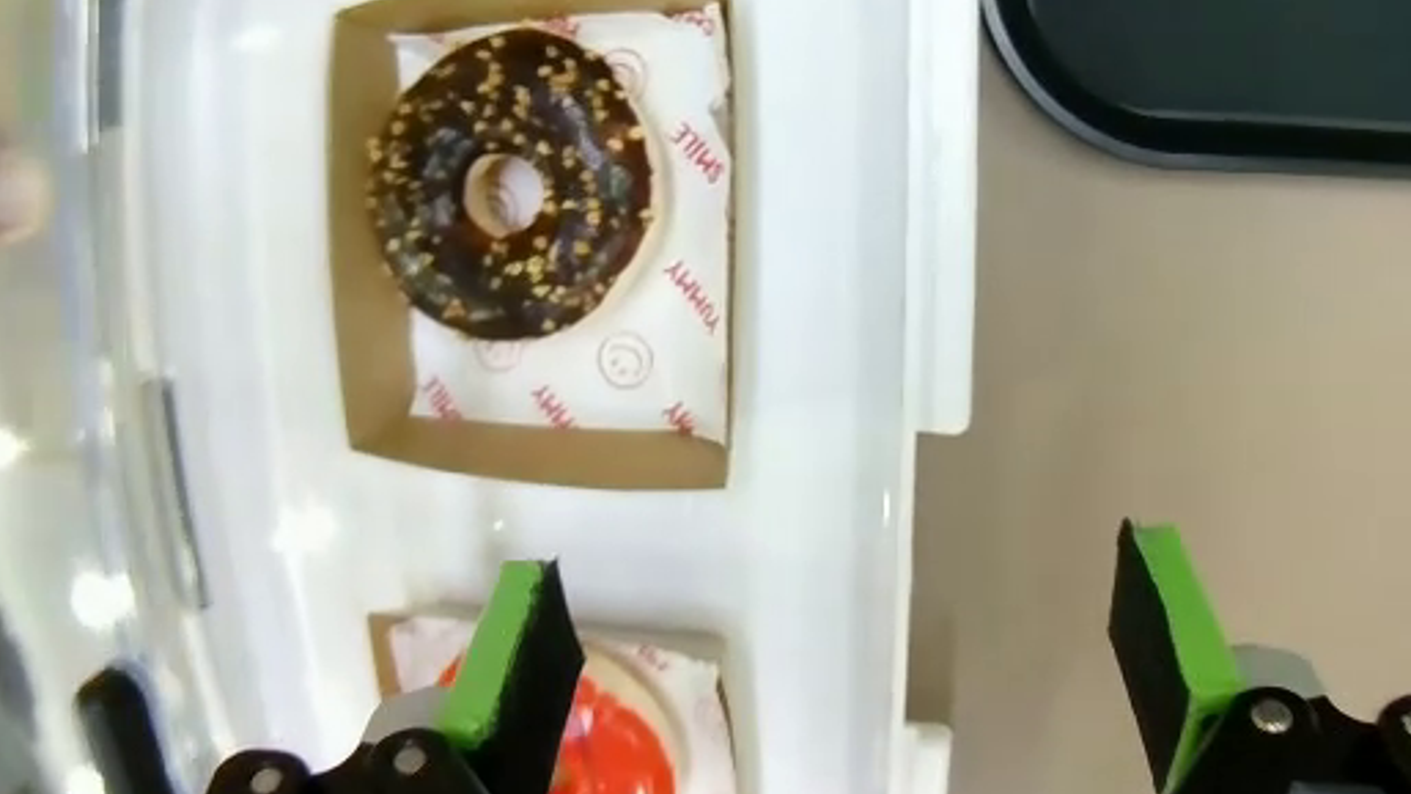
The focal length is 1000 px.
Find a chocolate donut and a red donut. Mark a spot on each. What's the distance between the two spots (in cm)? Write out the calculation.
Chocolate donut: pixel (511, 182), depth ≈ 29.1 cm
Red donut: pixel (605, 778), depth ≈ 29.6 cm
Difference in the image plane ≈ 19.5 cm
Depth difference = 29.6 − 29.1 = 0.5 cm
Straight-line distance = √(difference in the image plane² + depth difference²) = √(19.5² + 0.5²) = 19.5 cm
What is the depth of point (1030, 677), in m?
0.300
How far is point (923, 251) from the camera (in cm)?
27.0
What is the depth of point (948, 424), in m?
0.271
